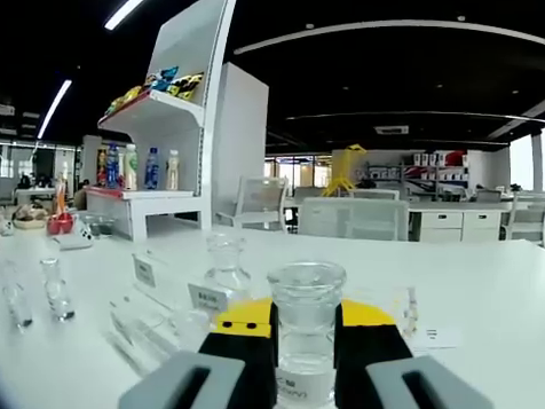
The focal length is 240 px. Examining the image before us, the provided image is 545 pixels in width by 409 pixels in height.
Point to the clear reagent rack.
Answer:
(168, 315)

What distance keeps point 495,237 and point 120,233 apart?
104.15 inches

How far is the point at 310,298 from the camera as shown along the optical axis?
3.70 inches

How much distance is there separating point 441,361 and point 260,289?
353mm

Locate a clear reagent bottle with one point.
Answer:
(306, 327)

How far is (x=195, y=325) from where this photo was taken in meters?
0.19

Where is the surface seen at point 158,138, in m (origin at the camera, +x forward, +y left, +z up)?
(1.130, 0.606, 0.328)

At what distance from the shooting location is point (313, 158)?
5.18 meters

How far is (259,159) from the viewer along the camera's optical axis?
3.62 meters

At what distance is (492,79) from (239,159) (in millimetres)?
4122

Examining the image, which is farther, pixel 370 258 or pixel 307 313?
pixel 370 258

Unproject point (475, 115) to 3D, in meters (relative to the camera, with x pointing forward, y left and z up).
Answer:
(3.347, -4.067, 1.769)

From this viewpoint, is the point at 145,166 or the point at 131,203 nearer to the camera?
the point at 131,203

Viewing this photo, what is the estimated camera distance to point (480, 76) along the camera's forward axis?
2.21m

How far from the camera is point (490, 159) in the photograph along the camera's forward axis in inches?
153.99

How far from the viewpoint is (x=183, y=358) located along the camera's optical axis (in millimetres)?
58

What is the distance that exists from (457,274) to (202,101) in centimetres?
113.6

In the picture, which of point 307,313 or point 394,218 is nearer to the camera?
point 307,313

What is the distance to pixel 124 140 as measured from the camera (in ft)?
17.61

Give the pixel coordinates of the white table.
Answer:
(505, 327)
